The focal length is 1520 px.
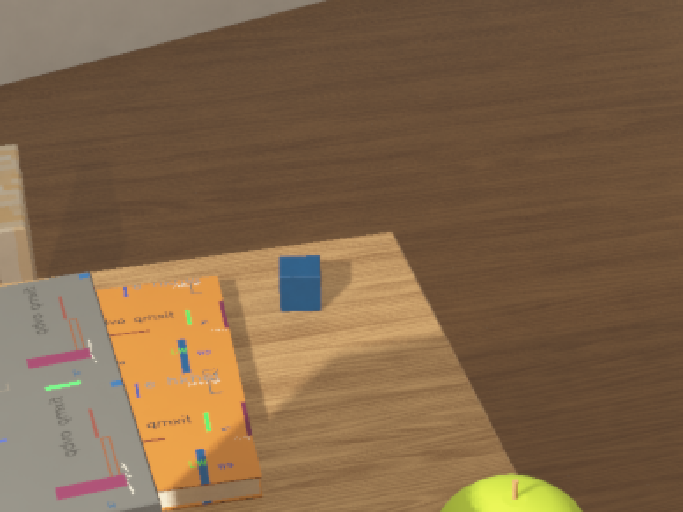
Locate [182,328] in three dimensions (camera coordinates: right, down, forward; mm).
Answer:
(-98, 44, 938)

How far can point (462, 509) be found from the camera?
702 millimetres

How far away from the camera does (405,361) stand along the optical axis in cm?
92.7

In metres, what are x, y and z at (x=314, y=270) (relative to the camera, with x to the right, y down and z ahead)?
(-0.017, 0.009, 0.970)

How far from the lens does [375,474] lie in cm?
83.5

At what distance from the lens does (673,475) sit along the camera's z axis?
217.4cm

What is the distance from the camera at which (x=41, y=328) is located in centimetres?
59.3

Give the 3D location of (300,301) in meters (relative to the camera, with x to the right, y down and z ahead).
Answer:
(-0.026, 0.029, 0.973)

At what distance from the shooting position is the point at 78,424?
0.539 meters

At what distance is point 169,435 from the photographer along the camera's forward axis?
84.6 cm

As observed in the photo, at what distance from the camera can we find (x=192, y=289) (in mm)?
977

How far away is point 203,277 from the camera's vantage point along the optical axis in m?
1.017
